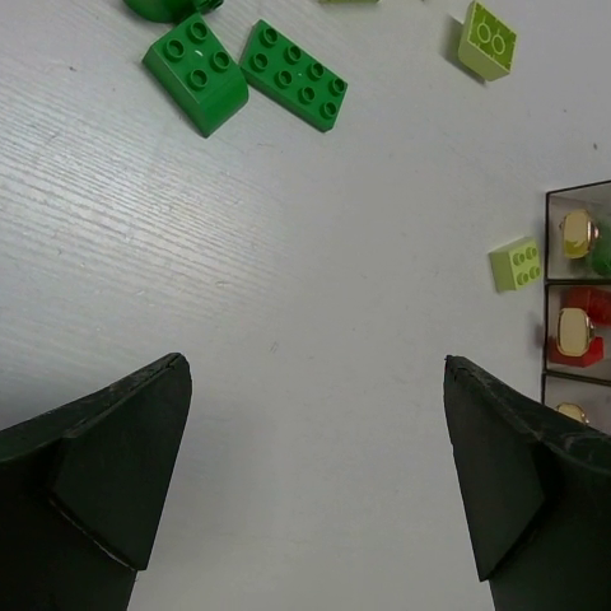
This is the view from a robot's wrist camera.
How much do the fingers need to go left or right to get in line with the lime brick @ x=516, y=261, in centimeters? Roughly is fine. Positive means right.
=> 14
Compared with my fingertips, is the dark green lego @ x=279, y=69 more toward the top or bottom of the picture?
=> top
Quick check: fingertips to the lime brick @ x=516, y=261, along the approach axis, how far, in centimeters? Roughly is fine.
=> 19
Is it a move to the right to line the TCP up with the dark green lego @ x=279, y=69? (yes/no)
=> no
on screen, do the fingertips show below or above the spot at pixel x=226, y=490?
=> above
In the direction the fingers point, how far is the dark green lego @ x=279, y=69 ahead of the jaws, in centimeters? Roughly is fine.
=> 20
